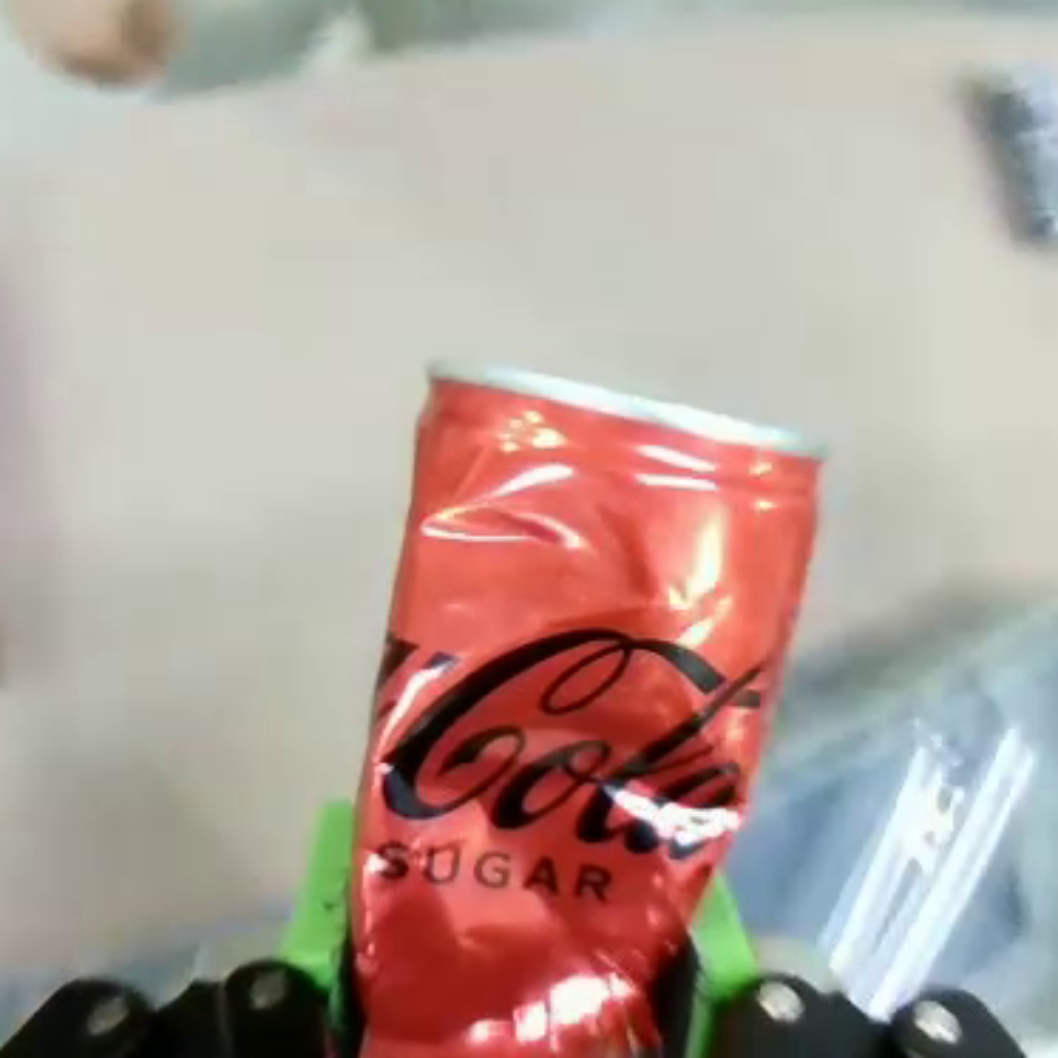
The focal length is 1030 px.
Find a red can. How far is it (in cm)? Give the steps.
Position in the image: (585, 775)
Opposite edges: (363, 778), (733, 838)
Span in the image = sqrt((733 - 363)^2 + (838 - 778)^2) = 375 px
True span: about 4.4 cm
Depth = focal length * true span / span in the image = 1030 * 4.4 / 375 = 12.1 cm
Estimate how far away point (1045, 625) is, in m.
0.35
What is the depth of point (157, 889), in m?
0.38
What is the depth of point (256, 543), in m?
0.39
